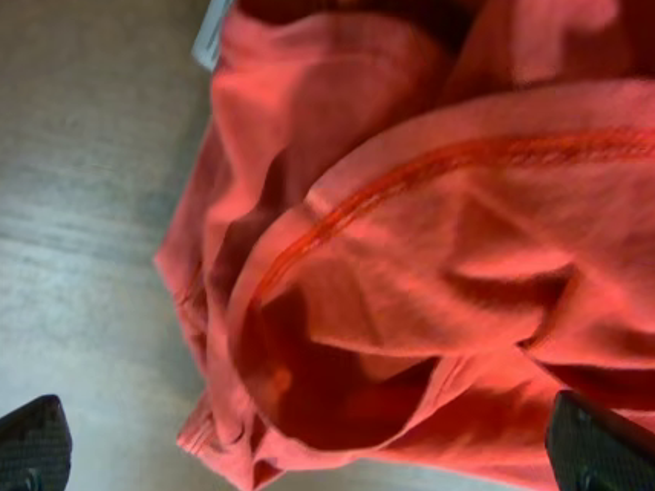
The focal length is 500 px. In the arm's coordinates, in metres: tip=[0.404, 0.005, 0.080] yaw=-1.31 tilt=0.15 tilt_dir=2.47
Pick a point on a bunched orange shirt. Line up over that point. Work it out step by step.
Bunched orange shirt: at (479, 198)
Where the gripper would land: (328, 285)
Gap right in the image ≈ 0.032 m
Gap up in the image ≈ 0.032 m
Image right, in the arm's axes = (cos(yaw), sin(yaw)) = (cos(-1.31), sin(-1.31)) = (0.258, -0.966)
Image up, in the arm's axes = (-sin(yaw), cos(yaw)) = (0.966, 0.258)
Move = gap right · image right + gap up · image up = 0.032 · (0.258, -0.966) + 0.032 · (0.966, 0.258) = (0.039, -0.023) m
Target = tip + move = (0.404, 0.005) + (0.039, -0.023) = (0.443, -0.018) m
Distance to move = √(0.039² + (-0.023)²) = 0.045 m
Lined up before moving (within 0.02 m)? 0.045 ≥ 0.02, so no
